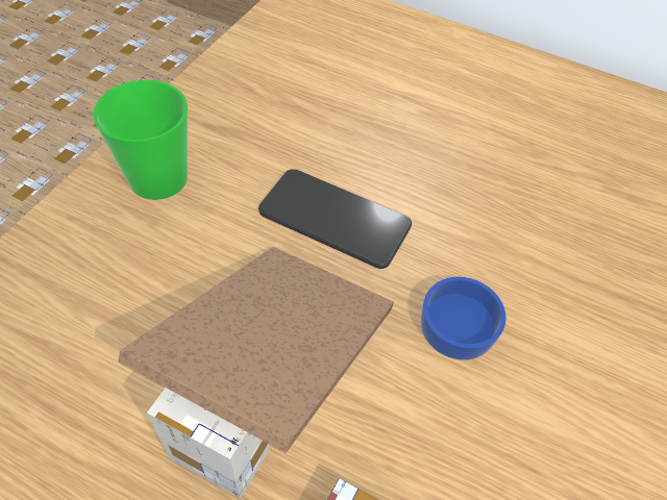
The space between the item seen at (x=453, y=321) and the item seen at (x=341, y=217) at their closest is 54 millimeters.
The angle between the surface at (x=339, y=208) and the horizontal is 0°.
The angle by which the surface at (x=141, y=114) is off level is 82°.
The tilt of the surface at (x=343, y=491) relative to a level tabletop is 0°.
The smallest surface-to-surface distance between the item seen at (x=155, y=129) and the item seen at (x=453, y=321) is 282 millimeters.
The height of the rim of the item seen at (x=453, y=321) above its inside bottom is 22 millimeters.
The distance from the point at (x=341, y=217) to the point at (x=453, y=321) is 161 millimeters.
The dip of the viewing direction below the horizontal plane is 53°.
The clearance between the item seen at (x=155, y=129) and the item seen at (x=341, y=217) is 87 millimeters.
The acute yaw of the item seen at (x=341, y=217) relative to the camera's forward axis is 66°.
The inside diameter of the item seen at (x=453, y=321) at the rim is 67 millimeters.
